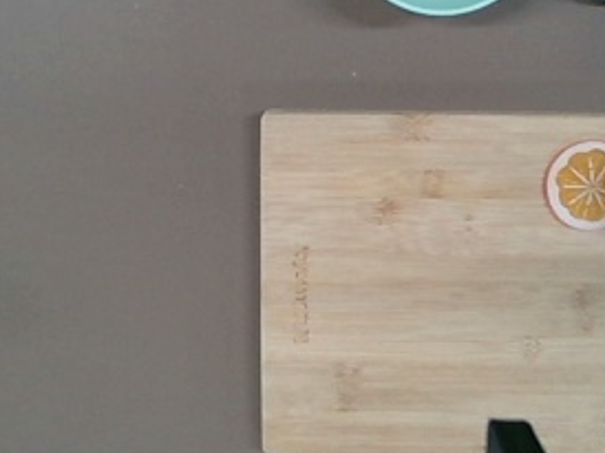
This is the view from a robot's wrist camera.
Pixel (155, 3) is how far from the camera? 0.536 m.
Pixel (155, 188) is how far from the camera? 0.571 m.
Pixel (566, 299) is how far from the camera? 0.571 m.
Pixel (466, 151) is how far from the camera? 0.545 m.
